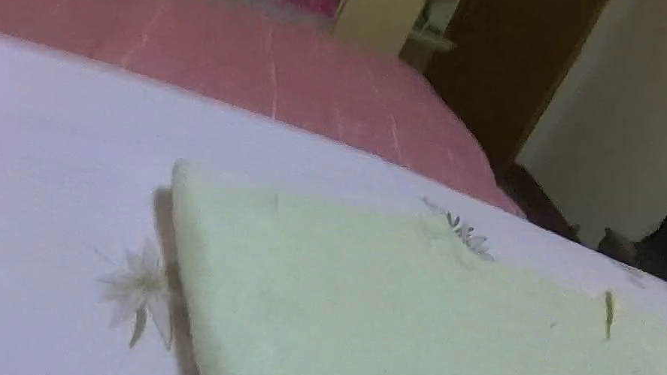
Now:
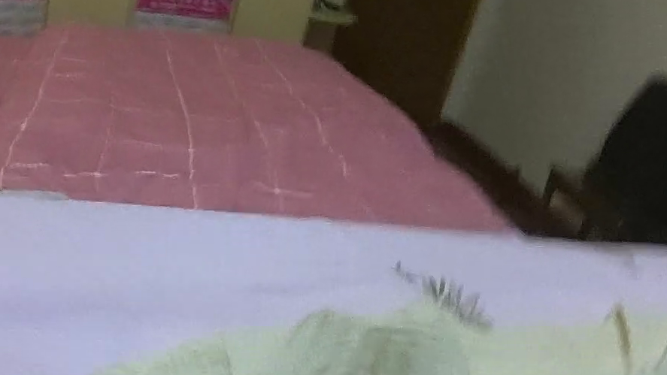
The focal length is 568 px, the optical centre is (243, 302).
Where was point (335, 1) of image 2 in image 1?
[437, 25]
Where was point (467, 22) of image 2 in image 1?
[558, 76]
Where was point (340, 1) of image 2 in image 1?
[443, 26]
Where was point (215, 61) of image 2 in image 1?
[311, 51]
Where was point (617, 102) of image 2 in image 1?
out of view
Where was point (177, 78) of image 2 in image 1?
[274, 57]
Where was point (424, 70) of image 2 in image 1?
[507, 112]
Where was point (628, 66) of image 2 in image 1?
out of view
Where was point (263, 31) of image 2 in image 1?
[362, 38]
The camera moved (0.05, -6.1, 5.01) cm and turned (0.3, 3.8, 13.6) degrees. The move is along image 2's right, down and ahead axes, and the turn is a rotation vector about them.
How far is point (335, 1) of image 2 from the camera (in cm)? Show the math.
Same point in image 1: (437, 25)
Lens distortion: too large to triangulate
Depth ≈ 257.1 cm
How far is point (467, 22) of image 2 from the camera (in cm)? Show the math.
Same point in image 1: (558, 76)
Lens distortion: too large to triangulate
Depth ≈ 287.3 cm
